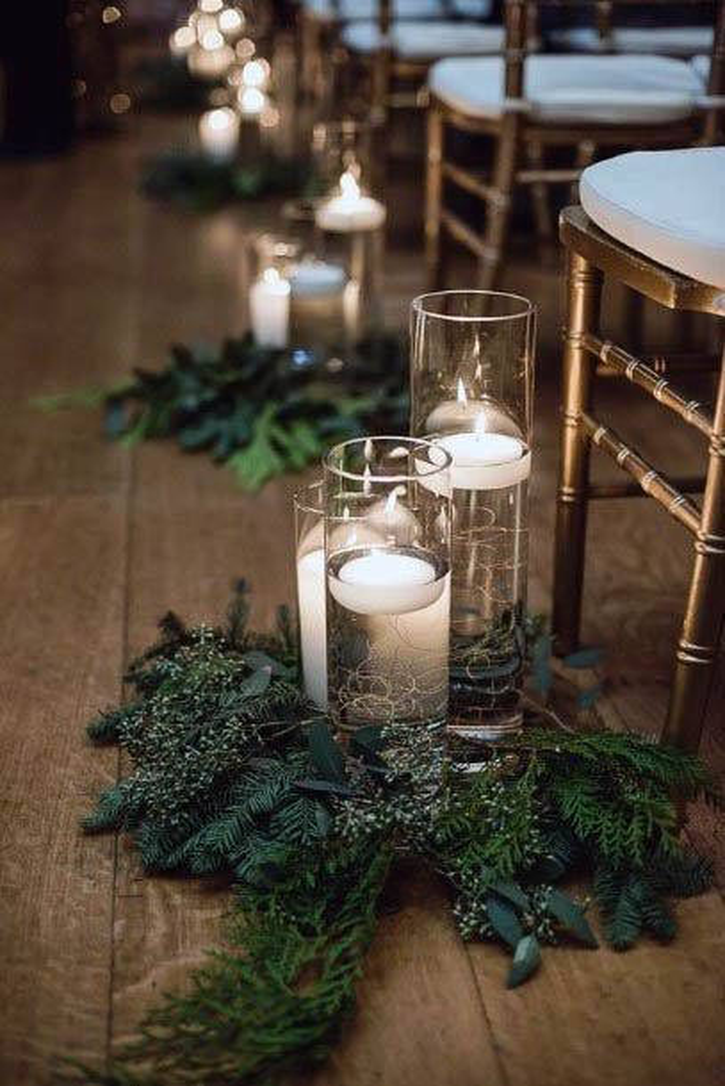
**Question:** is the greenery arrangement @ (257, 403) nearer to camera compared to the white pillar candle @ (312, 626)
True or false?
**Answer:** false

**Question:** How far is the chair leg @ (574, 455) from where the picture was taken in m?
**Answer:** 2.21 m

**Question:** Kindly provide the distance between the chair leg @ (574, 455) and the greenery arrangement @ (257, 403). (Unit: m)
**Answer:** 0.84 m

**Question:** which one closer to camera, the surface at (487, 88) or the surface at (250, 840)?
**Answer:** the surface at (250, 840)

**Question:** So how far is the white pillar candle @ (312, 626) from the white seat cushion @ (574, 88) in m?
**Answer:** 1.15 m

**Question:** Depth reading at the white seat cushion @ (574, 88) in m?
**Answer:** 2.94 m

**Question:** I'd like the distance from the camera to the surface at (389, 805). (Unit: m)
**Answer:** 1.93 m

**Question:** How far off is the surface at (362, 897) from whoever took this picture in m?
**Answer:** 1.89 m

